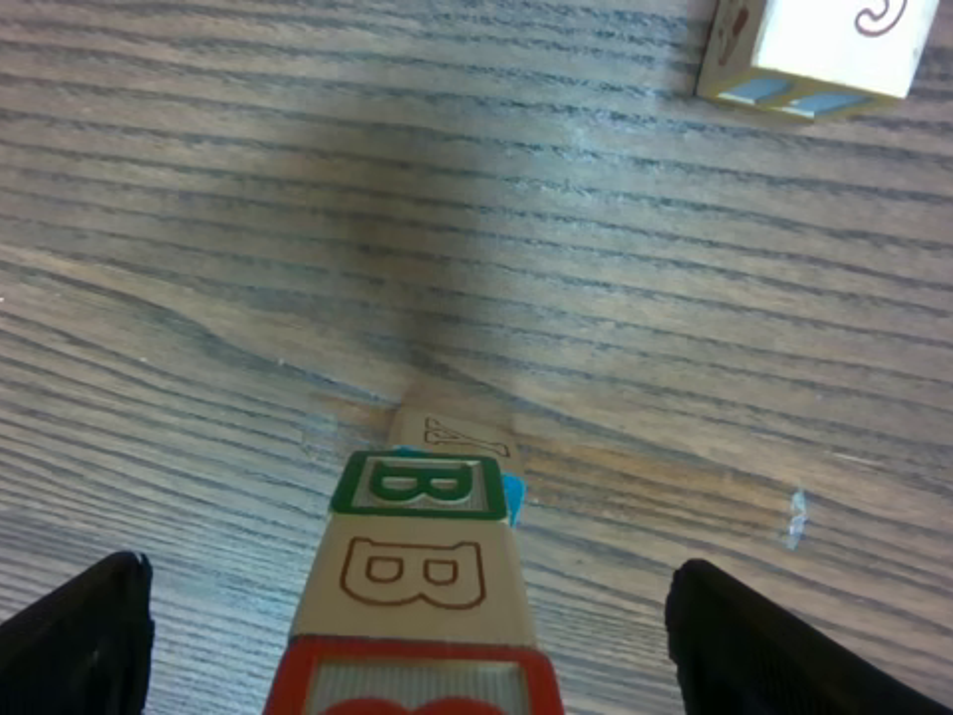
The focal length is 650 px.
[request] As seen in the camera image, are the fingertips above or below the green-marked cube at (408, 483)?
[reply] below
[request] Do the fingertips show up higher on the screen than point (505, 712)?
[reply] yes
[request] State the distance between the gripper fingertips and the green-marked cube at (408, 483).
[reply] 23 millimetres
